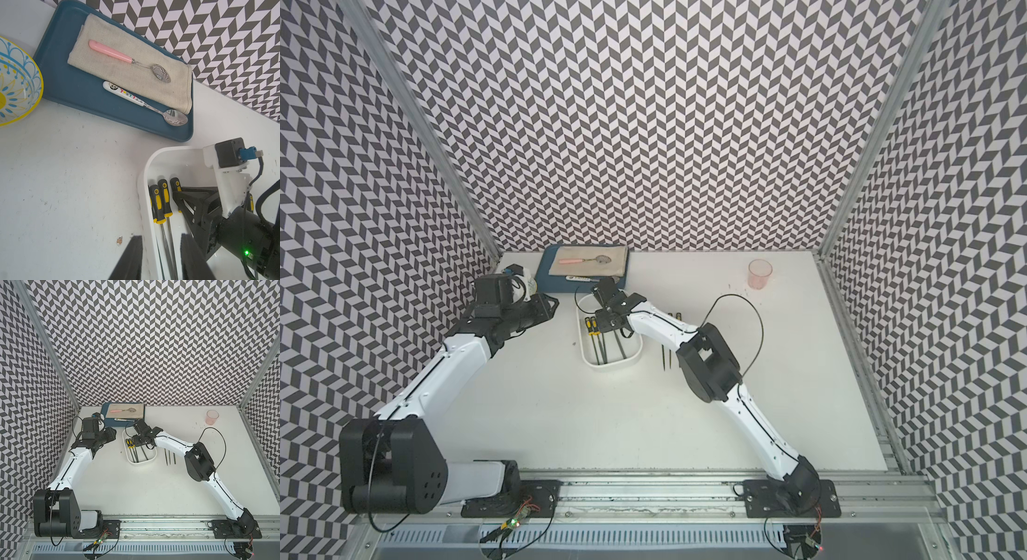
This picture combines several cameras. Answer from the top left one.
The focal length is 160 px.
Along the gripper's pointing direction, how far is the fingertip plane from the spoon handle @ (126, 93)?
27.6 centimeters

Is the spoon handle @ (126, 93) on the left or right of the gripper as seen in the photo?
Left

